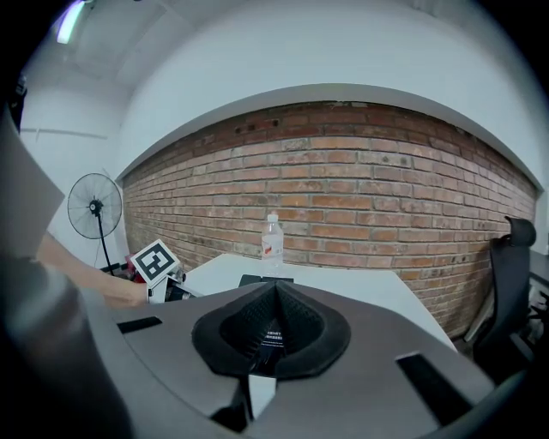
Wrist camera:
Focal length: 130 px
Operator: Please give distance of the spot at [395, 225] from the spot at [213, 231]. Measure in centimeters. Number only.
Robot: 86.1
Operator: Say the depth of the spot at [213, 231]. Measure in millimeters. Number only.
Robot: 673
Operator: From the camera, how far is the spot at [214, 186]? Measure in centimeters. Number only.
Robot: 64.0
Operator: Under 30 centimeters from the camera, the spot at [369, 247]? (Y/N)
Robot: N.
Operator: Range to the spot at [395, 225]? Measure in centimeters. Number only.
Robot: 40.1
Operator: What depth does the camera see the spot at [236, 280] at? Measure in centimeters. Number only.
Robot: 42.0
